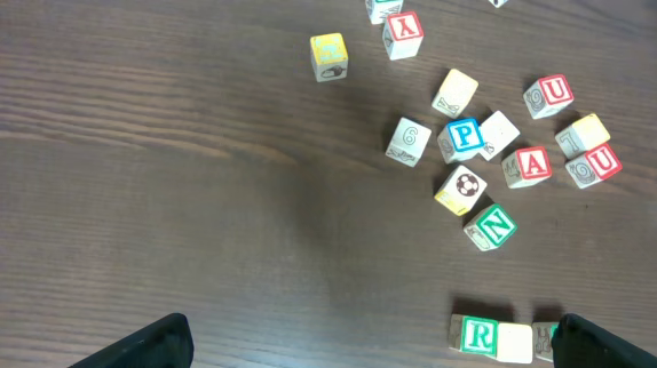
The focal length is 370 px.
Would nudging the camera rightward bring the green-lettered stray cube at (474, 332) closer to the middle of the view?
Yes.
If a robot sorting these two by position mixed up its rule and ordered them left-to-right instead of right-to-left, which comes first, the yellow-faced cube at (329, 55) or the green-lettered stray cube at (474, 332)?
The yellow-faced cube.
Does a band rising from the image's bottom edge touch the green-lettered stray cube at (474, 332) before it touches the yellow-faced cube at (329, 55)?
Yes.
